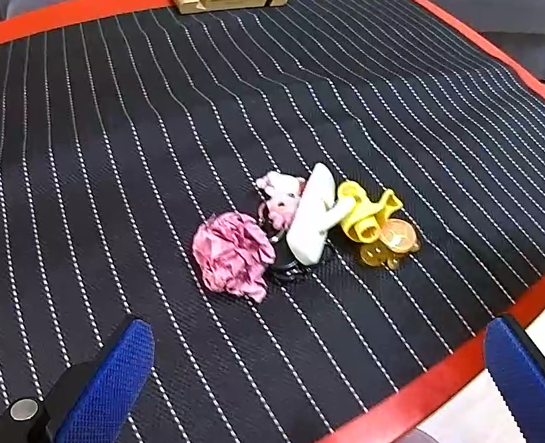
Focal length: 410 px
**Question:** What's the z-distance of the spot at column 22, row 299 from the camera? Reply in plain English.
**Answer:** Along the camera's viewing axis, the spot at column 22, row 299 is 19.3 cm out.

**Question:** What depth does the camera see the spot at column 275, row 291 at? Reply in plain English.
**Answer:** The camera is separated from the spot at column 275, row 291 by 21.8 cm.

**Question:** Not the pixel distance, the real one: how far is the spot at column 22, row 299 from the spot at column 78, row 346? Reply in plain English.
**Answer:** The straight-line distance between the spot at column 22, row 299 and the spot at column 78, row 346 is 4.5 cm.

